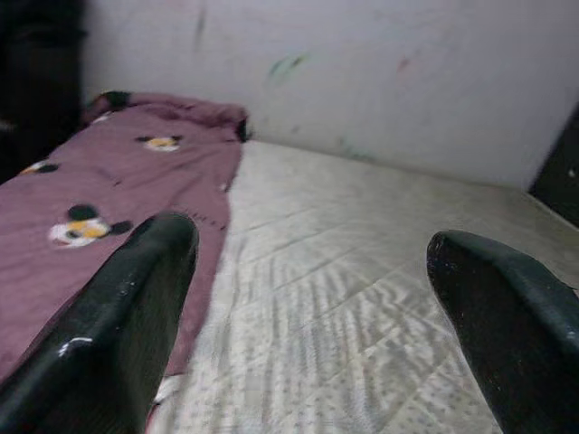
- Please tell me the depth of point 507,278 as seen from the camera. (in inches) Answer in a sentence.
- In this image, the depth of point 507,278 is roughly 2.8 in.
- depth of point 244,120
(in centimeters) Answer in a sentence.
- From the viewpoint of this photo, point 244,120 is 130.3 cm away.
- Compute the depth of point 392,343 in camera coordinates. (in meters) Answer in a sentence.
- Point 392,343 is at a depth of 0.629 m.
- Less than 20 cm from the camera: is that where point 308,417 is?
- no
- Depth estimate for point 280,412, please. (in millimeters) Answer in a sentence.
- Point 280,412 lies at roughly 479 mm from the camera.
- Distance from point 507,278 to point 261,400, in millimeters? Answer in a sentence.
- The 3D distance between point 261,400 and point 507,278 comes to 487 mm.
